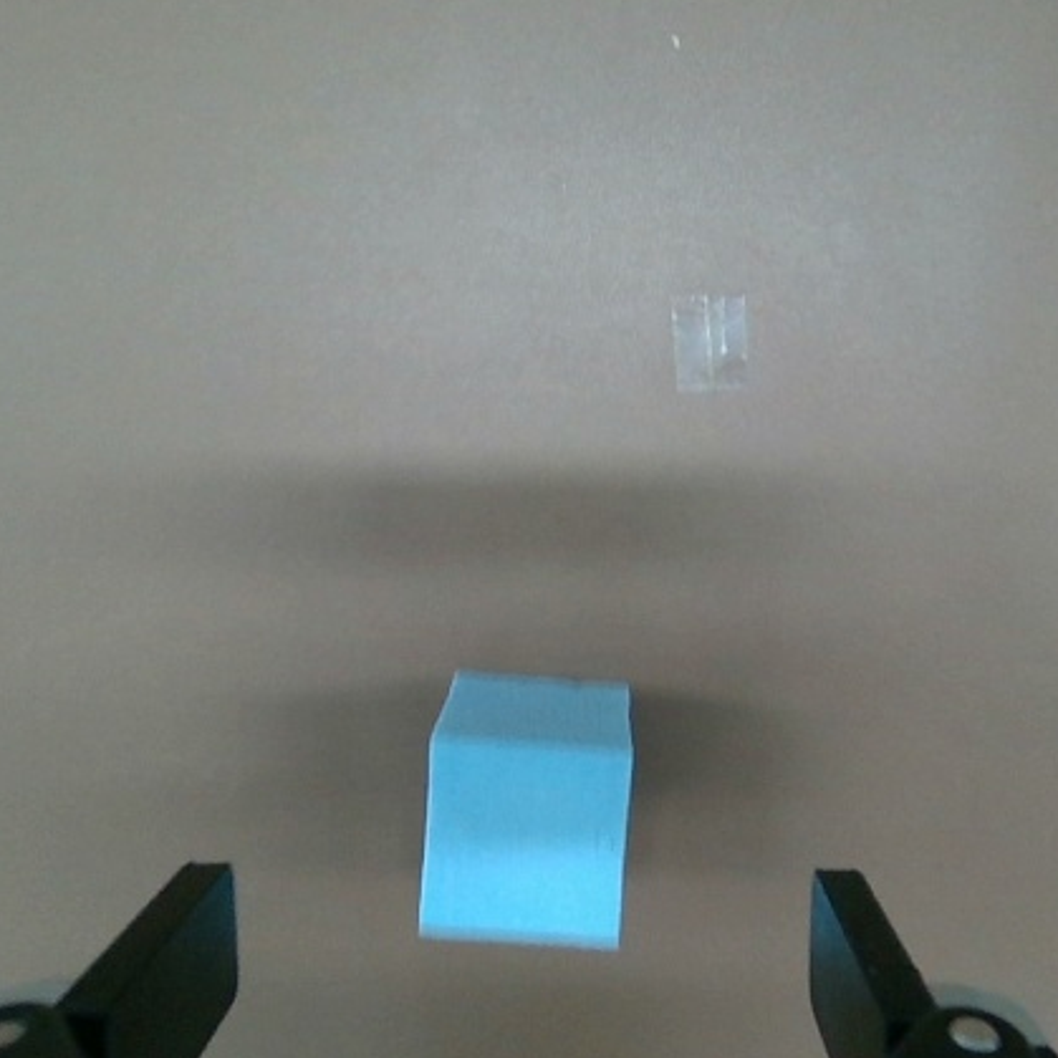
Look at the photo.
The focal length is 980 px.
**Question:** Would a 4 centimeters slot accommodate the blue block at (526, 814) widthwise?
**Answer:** No.

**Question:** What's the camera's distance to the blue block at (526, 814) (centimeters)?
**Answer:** 27.4 centimeters.

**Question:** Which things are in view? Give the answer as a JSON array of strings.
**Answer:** ["light blue block", "small clear piece of film or tape", "two dark gripper fingers", "greyish-brown surface"]

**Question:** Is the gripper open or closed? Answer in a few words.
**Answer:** It is open.

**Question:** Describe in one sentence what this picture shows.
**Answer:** A light blue block sits on a plain greyish-brown surface between two dark gripper fingers, with a small clear piece of film or tape farther away.

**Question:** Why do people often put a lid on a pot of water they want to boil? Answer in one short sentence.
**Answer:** The lid traps heat so the water boils faster.

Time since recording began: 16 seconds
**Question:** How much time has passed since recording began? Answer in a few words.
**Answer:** 16 seconds

